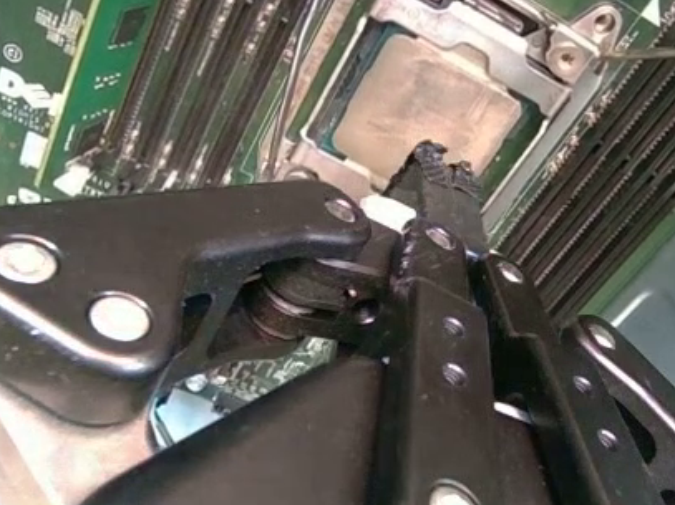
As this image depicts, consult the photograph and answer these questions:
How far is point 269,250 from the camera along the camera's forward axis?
97 millimetres

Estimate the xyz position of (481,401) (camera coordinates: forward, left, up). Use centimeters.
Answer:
(8.0, -1.8, -1.8)

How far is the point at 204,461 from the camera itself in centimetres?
6.4

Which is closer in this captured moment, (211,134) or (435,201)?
(435,201)

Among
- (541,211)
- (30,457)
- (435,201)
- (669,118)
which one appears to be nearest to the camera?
(30,457)

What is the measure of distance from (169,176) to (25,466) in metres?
0.145

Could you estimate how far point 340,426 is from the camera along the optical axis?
0.075 metres

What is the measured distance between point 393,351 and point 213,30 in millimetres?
122

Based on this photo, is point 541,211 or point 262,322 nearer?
point 262,322

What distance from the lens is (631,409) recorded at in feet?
0.348

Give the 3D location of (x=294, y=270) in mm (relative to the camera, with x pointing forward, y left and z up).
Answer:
(108, 7, -3)

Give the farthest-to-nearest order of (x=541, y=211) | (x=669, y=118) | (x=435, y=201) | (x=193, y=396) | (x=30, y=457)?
(x=193, y=396), (x=541, y=211), (x=669, y=118), (x=435, y=201), (x=30, y=457)

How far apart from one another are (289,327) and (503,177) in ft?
0.353

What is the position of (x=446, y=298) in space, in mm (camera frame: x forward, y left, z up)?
(98, -16, -7)

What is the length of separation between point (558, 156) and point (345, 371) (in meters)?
0.133

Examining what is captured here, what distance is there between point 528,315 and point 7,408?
77 mm

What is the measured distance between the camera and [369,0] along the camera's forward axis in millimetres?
171

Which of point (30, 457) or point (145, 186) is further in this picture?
point (145, 186)

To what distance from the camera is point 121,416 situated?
69mm

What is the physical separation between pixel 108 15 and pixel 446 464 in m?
0.130

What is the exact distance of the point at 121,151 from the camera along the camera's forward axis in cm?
19.7

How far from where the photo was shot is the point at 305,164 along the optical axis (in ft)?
0.637

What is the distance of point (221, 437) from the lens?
6.8 cm
